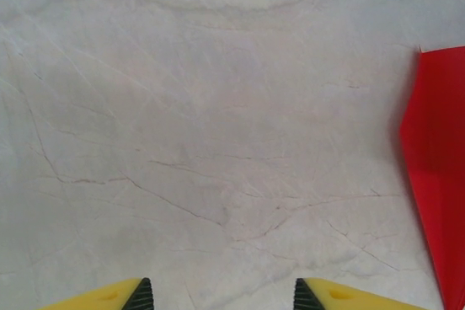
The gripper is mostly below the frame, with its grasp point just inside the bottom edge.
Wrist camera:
Operator: What forward advance puts the fingertips level with the red paper at (448, 122)?
Robot: approx. 0.162 metres
Operator: how much do we shift the wrist sideways to center the fingers on the red paper at (448, 122)
Robot: right 0.167 metres
